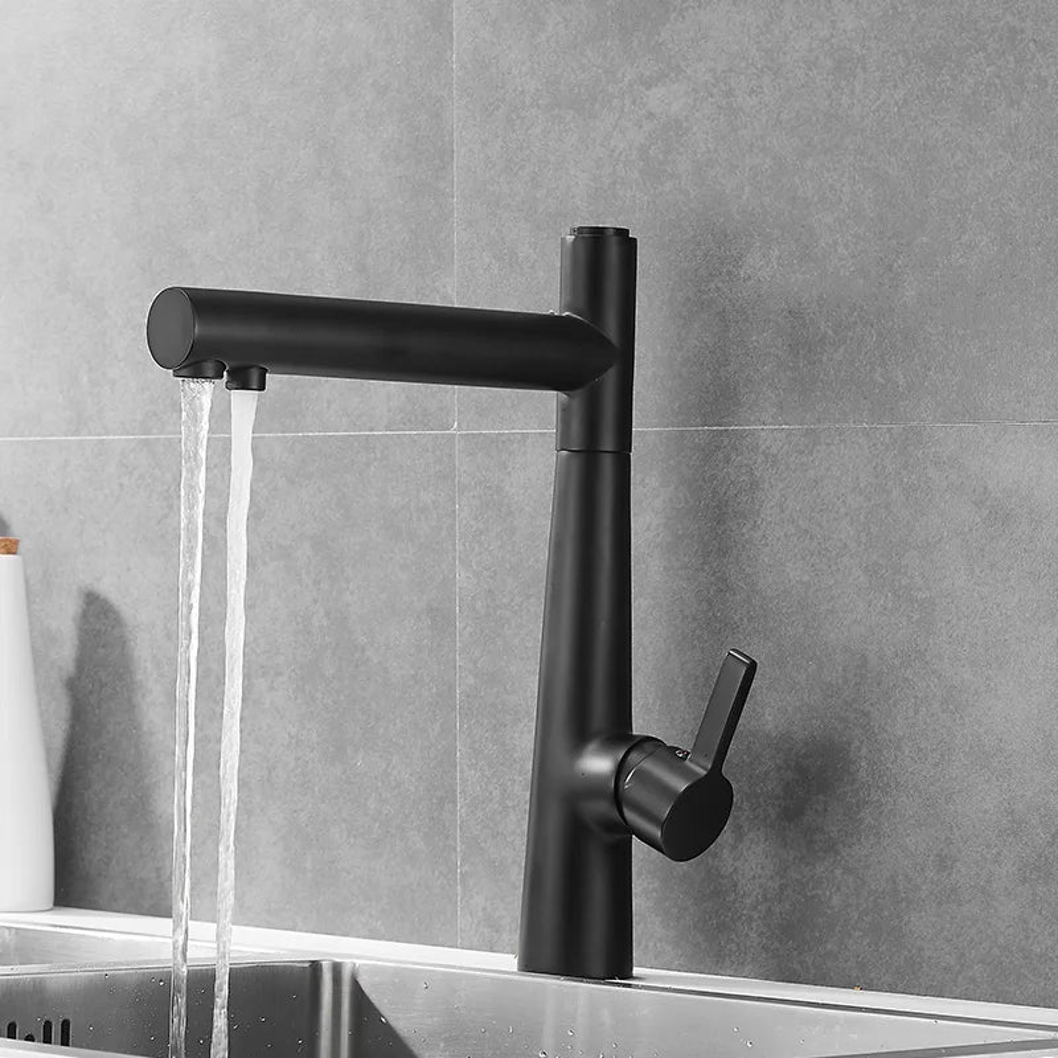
the faucet lever handle seen at x=687, y=778 z distance from camera ... 1.25 meters
the faucet lever handle seen at x=687, y=778 real width ... 0.05 meters
the black faucet column camera depth ... 1.30 meters
length of the black faucet column ... 0.31 meters
